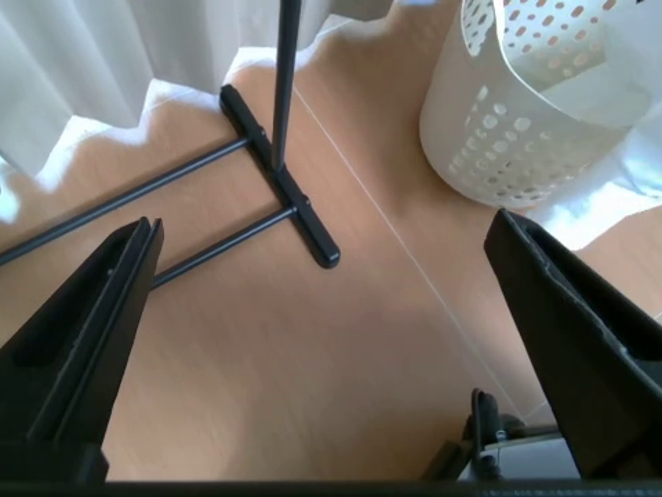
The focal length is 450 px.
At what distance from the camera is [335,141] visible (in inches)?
35.15

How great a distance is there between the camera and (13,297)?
0.709 metres

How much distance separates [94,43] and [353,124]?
48.8cm

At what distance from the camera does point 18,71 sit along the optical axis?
0.612 meters

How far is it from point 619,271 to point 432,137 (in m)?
0.440

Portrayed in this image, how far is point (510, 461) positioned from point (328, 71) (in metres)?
0.770

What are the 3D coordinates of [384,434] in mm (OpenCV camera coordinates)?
(84, 301, 741)

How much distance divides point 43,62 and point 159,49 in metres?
0.192

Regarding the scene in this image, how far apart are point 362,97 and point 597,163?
0.462 meters

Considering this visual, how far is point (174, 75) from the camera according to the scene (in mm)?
814

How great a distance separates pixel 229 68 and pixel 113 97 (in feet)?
0.809

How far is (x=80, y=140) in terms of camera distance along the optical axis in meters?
0.809

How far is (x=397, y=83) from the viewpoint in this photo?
0.957 m

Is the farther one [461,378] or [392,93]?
[392,93]

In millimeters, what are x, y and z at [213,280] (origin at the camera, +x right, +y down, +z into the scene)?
(-207, 56, 772)

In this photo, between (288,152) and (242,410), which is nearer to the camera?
(242,410)

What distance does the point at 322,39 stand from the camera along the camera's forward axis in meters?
0.963

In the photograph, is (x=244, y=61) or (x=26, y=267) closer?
(x=26, y=267)

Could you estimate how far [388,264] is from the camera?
2.727ft

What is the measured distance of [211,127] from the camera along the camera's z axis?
865mm

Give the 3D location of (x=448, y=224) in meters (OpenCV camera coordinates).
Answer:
(0.220, -0.046, 0.875)
